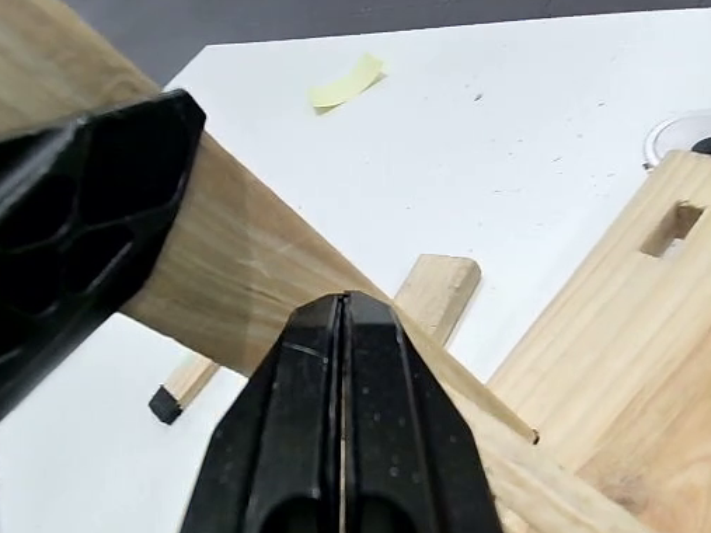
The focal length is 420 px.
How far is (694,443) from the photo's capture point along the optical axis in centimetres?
12.7

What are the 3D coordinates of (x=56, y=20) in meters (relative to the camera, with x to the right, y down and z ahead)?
(-0.046, -0.038, 0.065)

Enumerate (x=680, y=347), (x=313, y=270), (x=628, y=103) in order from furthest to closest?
1. (x=628, y=103)
2. (x=680, y=347)
3. (x=313, y=270)

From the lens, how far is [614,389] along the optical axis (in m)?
0.145

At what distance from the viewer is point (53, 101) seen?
0.062 meters

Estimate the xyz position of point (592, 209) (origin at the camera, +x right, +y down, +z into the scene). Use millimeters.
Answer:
(118, -28, 217)

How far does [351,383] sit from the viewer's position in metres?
0.065

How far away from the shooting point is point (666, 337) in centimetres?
14.5

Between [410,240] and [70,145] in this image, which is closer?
[70,145]

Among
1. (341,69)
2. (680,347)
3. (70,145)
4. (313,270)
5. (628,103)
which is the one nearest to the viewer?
(70,145)

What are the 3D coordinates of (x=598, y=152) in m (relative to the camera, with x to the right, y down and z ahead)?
(0.130, -0.061, 0.234)

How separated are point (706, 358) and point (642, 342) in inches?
0.68

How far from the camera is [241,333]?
0.093 meters

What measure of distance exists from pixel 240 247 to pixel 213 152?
2.0cm

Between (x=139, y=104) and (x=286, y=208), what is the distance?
0.036m

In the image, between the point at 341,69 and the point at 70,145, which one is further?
the point at 341,69

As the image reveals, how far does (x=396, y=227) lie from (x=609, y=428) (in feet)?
0.521

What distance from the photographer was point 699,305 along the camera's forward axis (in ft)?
0.479

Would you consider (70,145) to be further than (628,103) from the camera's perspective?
No

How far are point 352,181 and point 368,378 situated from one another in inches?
10.23

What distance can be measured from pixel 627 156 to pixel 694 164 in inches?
2.12

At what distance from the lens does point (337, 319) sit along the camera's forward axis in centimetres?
8.2

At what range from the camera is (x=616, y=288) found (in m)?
0.163
